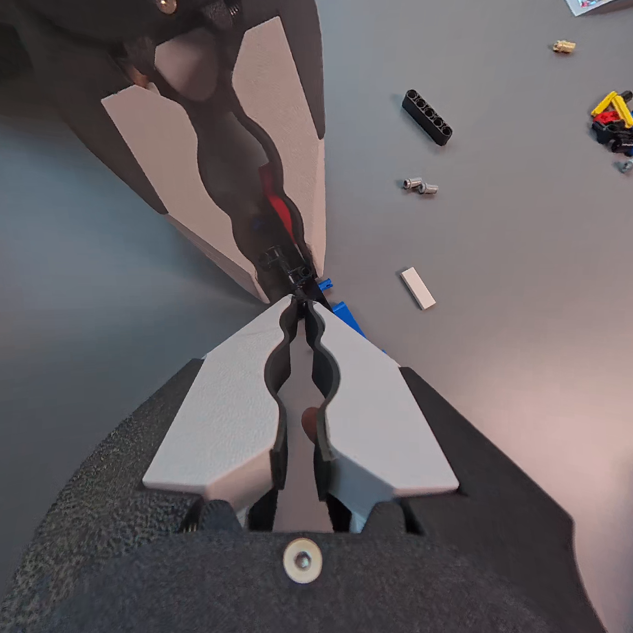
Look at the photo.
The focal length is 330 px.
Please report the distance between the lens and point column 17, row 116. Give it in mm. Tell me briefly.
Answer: Along the camera's viewing axis, point column 17, row 116 is 188 mm out.
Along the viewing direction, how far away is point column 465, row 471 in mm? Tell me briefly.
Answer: In this image, the depth of point column 465, row 471 is roughly 66 mm.
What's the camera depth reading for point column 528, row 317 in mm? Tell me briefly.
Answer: Point column 528, row 317 is at a depth of 192 mm.
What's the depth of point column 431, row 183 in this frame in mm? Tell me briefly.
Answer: The distance between the lens and point column 431, row 183 is 206 mm.
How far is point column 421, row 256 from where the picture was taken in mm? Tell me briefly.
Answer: Point column 421, row 256 has a depth from the camera of 194 mm.
